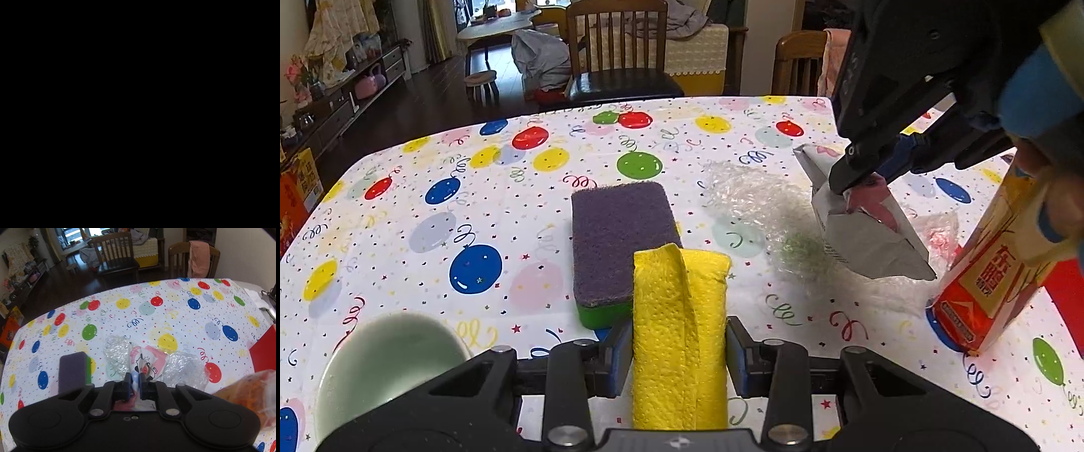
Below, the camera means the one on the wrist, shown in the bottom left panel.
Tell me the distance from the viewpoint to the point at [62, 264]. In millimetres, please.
2879mm

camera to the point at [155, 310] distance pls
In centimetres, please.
33.0cm

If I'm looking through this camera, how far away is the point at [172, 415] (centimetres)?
5.3cm

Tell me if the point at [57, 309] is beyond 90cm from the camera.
nope

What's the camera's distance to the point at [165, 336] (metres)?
0.286m

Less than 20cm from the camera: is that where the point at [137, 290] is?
nope

